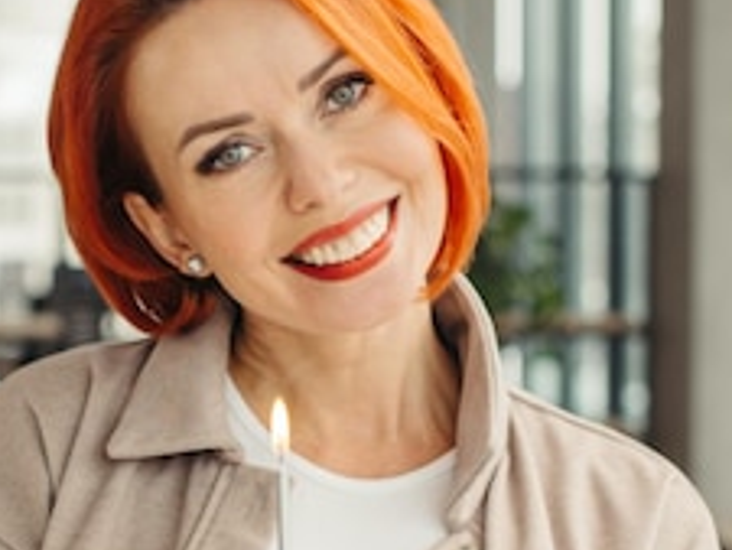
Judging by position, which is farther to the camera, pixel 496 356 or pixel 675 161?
pixel 675 161

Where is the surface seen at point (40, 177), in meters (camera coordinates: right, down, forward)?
(-1.55, -0.47, 12.49)

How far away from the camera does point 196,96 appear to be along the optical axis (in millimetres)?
1356

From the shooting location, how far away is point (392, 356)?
1.48 metres

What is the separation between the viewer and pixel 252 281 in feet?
4.46

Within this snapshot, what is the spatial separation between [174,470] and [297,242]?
0.57 feet

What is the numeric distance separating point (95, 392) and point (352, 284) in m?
0.19

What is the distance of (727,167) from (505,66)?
20.3 feet

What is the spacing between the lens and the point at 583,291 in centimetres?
1351

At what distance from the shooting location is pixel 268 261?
1354 mm

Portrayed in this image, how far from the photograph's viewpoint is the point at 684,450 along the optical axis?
6934 millimetres

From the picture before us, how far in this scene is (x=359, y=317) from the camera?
1352 millimetres

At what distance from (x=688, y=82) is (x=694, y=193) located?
0.94 feet

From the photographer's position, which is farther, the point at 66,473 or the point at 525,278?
the point at 525,278

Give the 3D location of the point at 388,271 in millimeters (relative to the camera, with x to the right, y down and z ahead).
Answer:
(12, -2, 1349)

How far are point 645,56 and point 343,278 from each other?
37.6 feet

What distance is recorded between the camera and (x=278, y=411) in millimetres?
1315

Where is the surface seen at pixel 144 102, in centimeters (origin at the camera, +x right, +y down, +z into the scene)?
(-12, -9, 138)

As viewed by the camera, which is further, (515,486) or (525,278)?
(525,278)

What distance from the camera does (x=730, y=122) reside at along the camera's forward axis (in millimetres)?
6809

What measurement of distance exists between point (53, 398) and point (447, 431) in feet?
0.73
